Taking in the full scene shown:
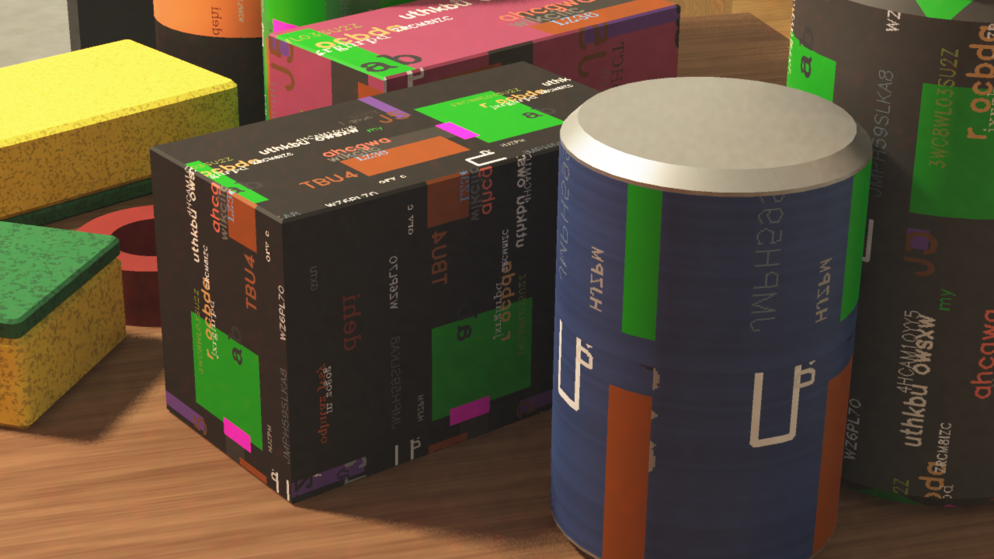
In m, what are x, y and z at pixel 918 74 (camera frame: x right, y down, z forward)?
(0.101, -0.049, 0.456)

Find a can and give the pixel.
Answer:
(704, 318)

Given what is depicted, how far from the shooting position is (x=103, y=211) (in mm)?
687

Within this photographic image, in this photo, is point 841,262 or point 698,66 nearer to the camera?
point 841,262

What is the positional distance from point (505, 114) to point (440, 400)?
84mm

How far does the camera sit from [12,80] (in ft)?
2.337

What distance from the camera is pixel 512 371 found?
21.14 inches

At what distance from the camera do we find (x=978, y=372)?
0.483m

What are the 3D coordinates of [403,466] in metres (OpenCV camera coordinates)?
(-0.026, 0.051, 0.521)

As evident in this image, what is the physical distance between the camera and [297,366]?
487 millimetres

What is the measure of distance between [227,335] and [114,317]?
0.085 meters

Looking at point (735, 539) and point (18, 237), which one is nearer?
point (735, 539)

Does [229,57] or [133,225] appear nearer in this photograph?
[133,225]

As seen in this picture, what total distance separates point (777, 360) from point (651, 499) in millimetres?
47

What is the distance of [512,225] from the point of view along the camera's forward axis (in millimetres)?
518

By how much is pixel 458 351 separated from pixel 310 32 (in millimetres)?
157

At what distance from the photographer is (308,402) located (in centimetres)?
49.4

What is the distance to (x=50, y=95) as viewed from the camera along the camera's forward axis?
696mm
